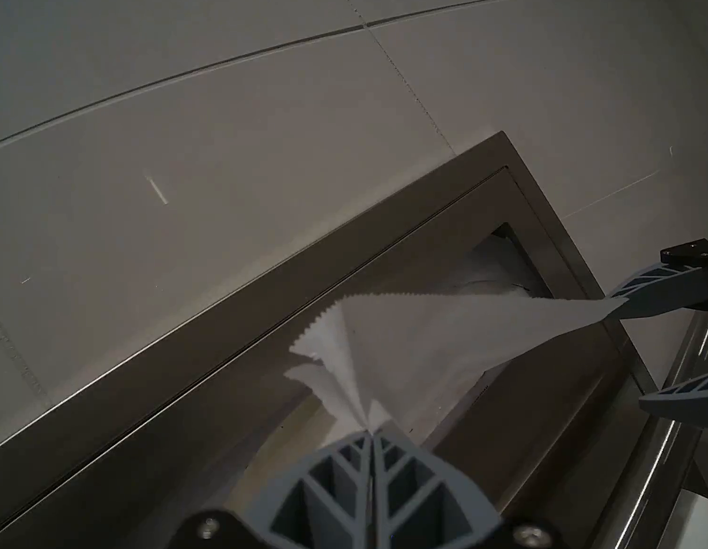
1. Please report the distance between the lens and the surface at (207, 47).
Approximately 27.0 centimeters.
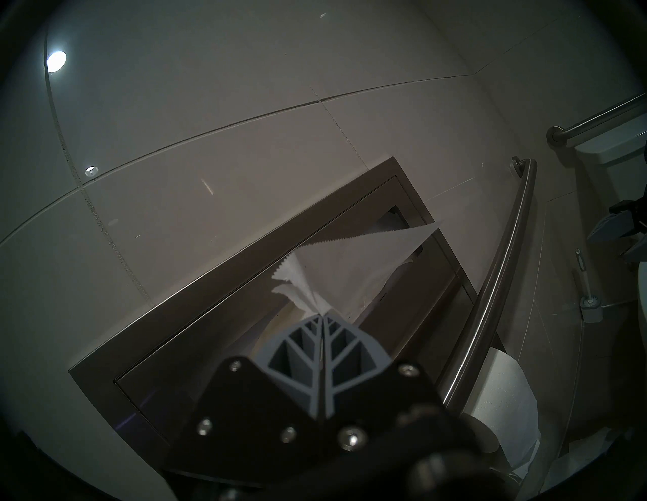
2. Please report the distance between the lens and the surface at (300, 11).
Approximately 36.6 centimeters.
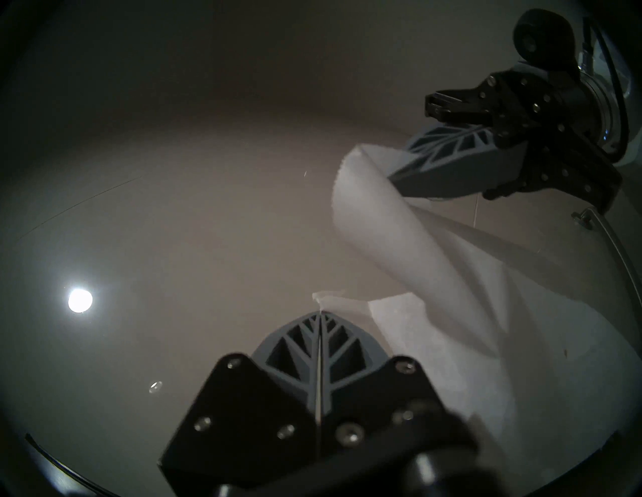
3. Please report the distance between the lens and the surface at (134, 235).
Approximately 31.9 centimeters.
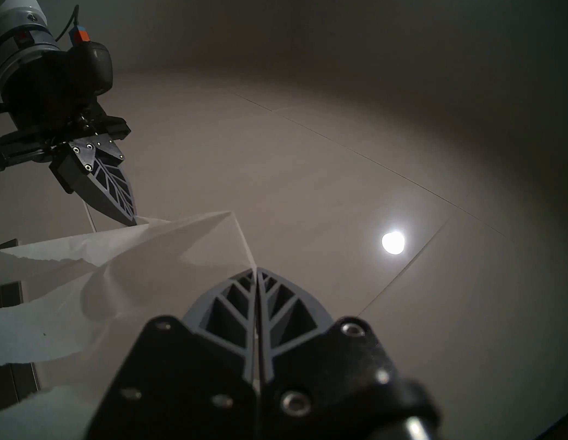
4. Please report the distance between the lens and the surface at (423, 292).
Approximately 37.5 centimeters.
